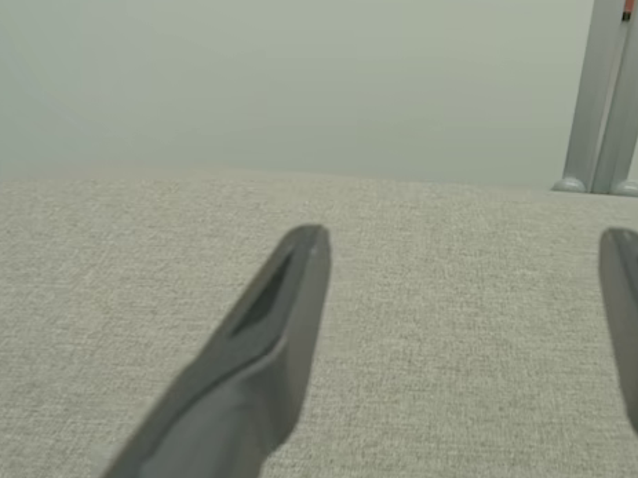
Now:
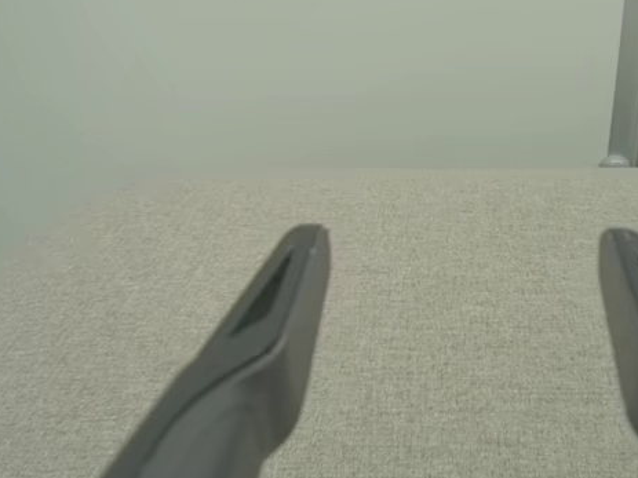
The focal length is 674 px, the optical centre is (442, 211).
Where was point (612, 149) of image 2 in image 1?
[567, 172]
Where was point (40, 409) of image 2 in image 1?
out of view
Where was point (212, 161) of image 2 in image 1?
[143, 152]
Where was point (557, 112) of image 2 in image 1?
[513, 129]
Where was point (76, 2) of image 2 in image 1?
out of view
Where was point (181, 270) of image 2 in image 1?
[68, 273]
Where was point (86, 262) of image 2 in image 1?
out of view
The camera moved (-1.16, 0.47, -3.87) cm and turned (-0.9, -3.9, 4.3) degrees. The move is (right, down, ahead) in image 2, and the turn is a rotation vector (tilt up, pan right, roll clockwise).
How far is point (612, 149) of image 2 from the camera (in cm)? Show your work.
Match in image 1: (567, 172)
Lens distortion: small
With the camera's turn undone = (567, 172) rotated by (0.9, 3.9, -4.3) degrees = (612, 150)
Parallax in y = 150 - 149 = 1 px, too small to triangulate
Depth ~ 79.5 cm
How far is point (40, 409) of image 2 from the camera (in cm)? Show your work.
Match in image 1: out of view, so can't triangulate
Depth ~ 29.6 cm
